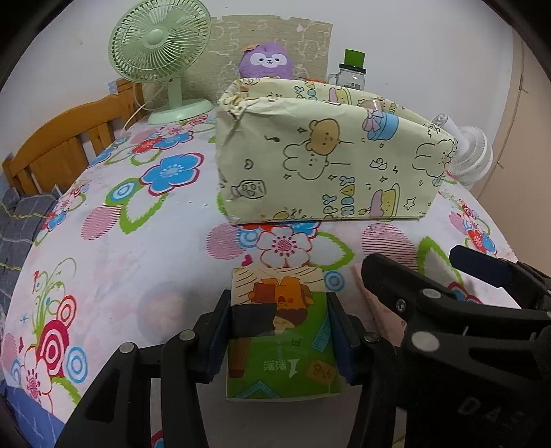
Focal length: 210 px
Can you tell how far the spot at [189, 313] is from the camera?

I'd estimate 4.6 inches.

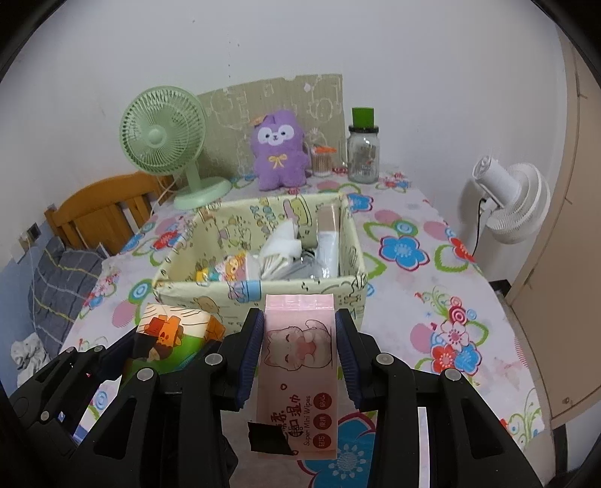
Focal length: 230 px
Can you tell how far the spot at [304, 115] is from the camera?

I'd estimate 21.4 inches.

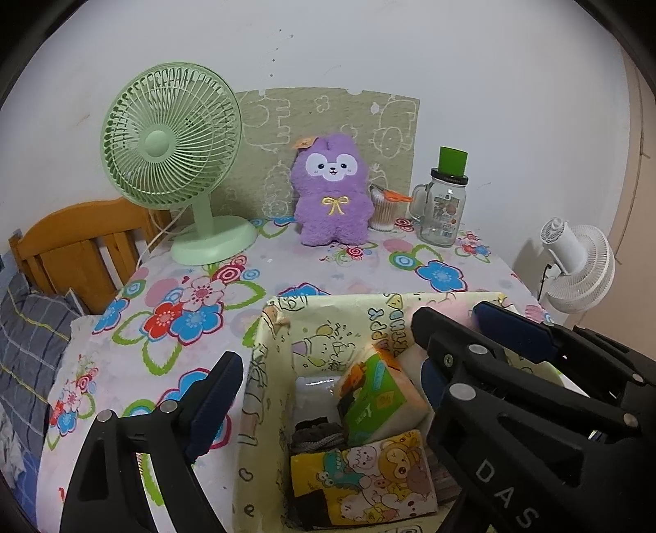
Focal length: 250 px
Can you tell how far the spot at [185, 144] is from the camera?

I'd estimate 9.2 inches.

